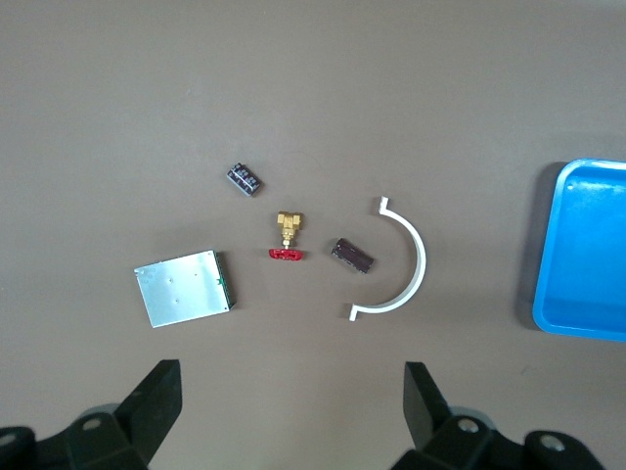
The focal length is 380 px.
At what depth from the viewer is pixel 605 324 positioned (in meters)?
0.587

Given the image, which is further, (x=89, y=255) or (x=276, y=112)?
(x=89, y=255)

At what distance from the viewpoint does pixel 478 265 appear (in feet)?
1.957

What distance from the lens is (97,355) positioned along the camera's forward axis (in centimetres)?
64.4

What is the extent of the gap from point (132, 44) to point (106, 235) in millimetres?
302

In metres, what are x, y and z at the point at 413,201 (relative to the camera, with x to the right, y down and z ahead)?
(0.151, -0.059, 0.589)

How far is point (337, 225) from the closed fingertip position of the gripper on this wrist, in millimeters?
445

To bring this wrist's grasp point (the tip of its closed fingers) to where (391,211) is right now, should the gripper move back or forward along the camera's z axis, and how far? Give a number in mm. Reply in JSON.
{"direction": "forward", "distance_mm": 404}

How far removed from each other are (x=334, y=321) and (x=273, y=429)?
0.719 ft

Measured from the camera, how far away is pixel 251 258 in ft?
2.009

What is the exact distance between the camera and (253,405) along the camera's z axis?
644 mm

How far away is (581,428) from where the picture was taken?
621 millimetres

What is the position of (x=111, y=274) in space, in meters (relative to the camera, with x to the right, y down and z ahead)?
(-0.341, 0.059, 0.626)

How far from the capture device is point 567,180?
57.1 cm

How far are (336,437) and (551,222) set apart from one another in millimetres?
484

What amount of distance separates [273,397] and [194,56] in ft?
1.844

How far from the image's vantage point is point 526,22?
54.9cm

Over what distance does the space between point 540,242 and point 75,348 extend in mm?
785

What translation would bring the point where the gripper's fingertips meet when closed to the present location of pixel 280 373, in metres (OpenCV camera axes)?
(-0.050, 0.163, 0.470)

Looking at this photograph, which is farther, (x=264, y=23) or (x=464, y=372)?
(x=464, y=372)

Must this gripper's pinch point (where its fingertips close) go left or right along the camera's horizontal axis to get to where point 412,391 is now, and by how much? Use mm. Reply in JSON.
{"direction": "right", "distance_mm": 46}

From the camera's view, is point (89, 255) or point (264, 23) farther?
point (89, 255)

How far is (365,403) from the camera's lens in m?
0.633

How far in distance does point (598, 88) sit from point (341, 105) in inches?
14.91

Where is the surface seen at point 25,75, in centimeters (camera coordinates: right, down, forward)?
(-45.5, -25.6, 59.1)
